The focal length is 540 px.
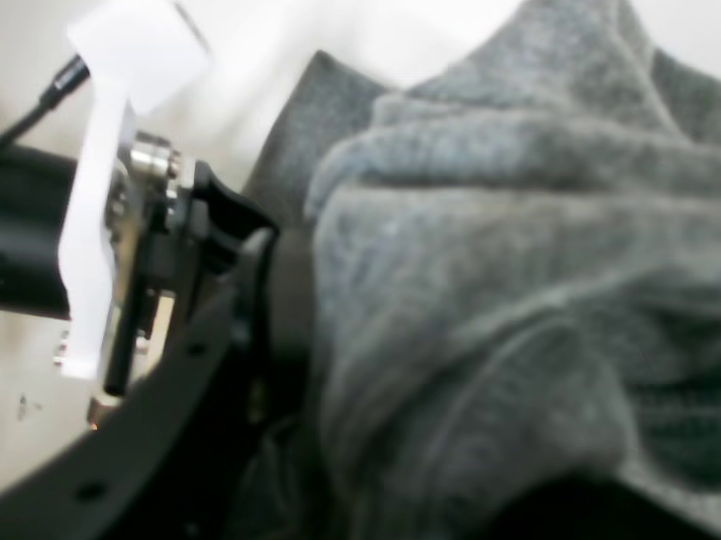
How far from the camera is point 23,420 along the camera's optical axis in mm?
281

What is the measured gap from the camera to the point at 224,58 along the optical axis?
11.89 inches

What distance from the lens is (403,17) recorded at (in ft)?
0.93

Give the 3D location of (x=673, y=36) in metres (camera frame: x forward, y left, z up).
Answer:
(0.254, -0.137, 0.103)

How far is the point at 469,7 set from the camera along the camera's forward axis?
278mm

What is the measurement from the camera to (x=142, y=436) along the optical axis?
6.5 centimetres

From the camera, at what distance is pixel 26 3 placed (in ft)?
1.08

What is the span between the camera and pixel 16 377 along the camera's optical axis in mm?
288

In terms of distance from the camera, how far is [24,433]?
27.8cm

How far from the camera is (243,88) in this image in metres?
0.29

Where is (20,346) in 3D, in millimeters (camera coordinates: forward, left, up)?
(293, 193, -44)

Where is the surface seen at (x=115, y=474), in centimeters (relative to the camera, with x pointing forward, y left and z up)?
(5.8, 2.8, -2.3)

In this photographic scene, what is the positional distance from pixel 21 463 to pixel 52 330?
73 millimetres
